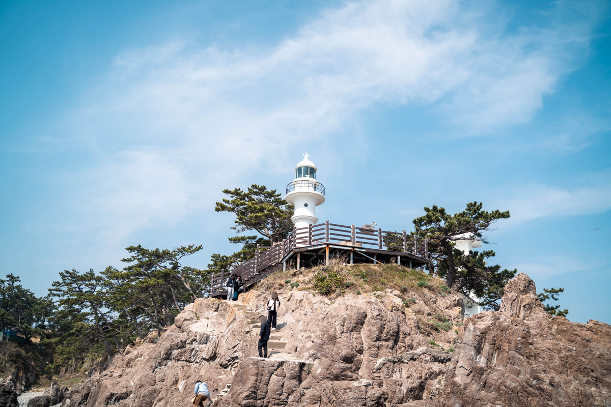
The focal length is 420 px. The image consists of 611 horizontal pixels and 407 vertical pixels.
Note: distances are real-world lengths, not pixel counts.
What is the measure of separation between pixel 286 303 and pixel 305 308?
1438 millimetres

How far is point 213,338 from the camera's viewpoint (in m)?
19.6

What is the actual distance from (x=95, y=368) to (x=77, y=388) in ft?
73.8

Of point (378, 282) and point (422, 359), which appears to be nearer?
point (422, 359)

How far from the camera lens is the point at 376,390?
13078 mm

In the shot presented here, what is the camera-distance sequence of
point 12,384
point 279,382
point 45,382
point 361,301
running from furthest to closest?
point 45,382 → point 12,384 → point 361,301 → point 279,382

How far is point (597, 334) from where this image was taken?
10.9 metres

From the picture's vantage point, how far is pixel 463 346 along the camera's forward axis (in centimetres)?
1241

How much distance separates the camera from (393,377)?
46.6ft

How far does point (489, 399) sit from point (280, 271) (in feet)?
43.1

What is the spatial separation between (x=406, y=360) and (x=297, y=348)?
12.5ft

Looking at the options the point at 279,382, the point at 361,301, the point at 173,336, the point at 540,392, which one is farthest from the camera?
the point at 173,336

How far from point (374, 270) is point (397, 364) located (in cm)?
632

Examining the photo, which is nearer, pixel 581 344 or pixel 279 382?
pixel 581 344

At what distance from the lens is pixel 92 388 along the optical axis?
22.7 m

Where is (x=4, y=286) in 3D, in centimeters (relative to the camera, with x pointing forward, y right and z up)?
(5381, -3815, -1056)

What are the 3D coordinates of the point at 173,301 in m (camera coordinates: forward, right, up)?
(40.66, -12.67, -9.44)

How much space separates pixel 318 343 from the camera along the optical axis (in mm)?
14859

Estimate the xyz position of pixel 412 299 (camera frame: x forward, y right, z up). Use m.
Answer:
(18.59, 4.68, -4.23)

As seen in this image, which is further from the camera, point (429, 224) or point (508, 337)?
point (429, 224)

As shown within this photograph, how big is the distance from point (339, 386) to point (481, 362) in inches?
167

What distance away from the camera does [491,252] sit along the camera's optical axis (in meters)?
23.6

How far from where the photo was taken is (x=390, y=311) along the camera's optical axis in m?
16.5
